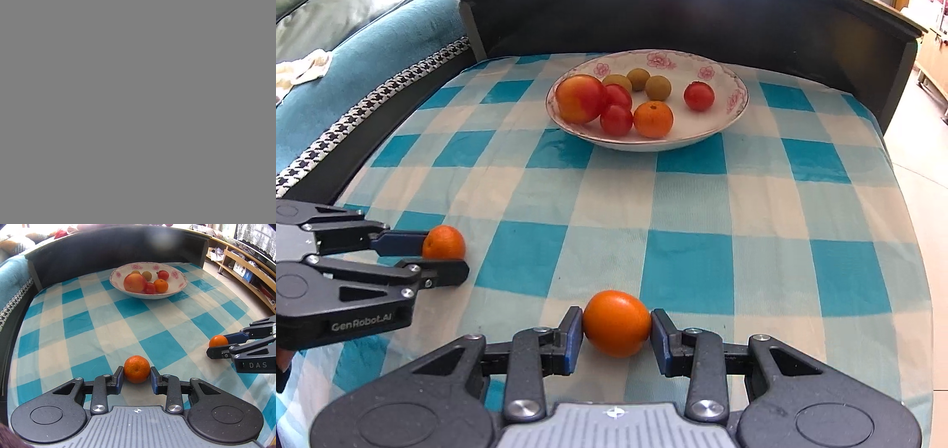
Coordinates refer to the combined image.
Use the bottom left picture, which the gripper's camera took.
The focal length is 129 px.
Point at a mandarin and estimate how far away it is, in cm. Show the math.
Pixel: (136, 369)
Opposite edges: (137, 355), (137, 383)
Span in pixels = 383 − 355 = 28 px
True span ≈ 3.2 cm
Depth = focal length × true span / span in pixels = 129 × 3.2 / 28 = 14.7 cm
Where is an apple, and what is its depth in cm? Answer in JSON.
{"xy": [134, 282], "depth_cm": 21.8}
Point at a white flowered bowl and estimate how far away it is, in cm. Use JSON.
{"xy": [179, 273], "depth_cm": 28.4}
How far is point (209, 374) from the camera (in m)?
0.164
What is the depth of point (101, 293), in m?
0.279
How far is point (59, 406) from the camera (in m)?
0.054
